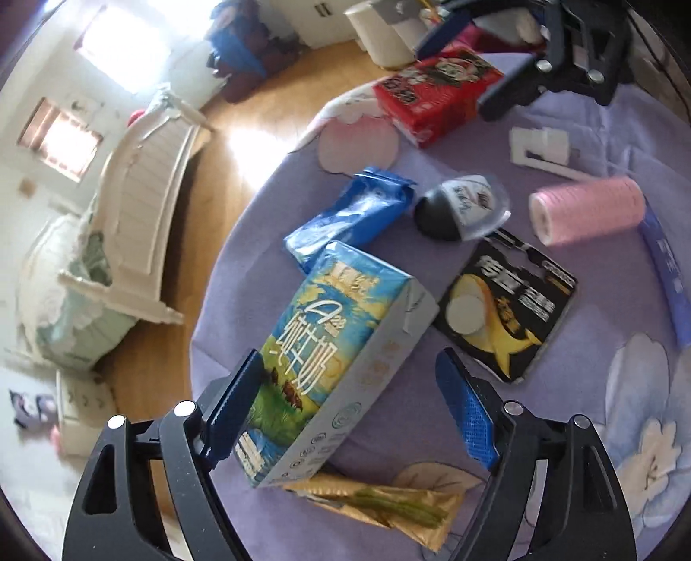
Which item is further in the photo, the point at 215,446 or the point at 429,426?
the point at 429,426

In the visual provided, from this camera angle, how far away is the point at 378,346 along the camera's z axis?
0.106m

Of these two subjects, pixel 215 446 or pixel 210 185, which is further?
pixel 210 185

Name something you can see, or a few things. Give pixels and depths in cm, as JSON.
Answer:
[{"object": "table", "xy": [548, 424], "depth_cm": 5.9}, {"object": "milk carton", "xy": [333, 354], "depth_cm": 10.3}]

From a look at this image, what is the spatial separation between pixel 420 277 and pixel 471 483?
4.51 inches

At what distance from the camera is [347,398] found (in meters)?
0.107

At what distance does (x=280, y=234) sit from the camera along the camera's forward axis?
0.177 meters

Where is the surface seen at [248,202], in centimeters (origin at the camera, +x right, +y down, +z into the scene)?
(-47.6, -41.3, 118.1)

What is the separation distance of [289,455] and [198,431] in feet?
0.161

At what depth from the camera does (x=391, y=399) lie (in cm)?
12.8

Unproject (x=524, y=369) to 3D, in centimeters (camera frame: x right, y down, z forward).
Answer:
(8.5, 3.9, 10.4)

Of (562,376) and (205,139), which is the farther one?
(205,139)

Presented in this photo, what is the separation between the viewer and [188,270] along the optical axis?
125.0 cm

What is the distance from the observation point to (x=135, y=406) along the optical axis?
1243 millimetres

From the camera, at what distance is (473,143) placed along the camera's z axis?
0.148 m

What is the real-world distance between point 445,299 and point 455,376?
49 mm

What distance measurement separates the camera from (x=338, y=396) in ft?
0.335

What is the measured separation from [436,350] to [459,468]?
0.064 meters
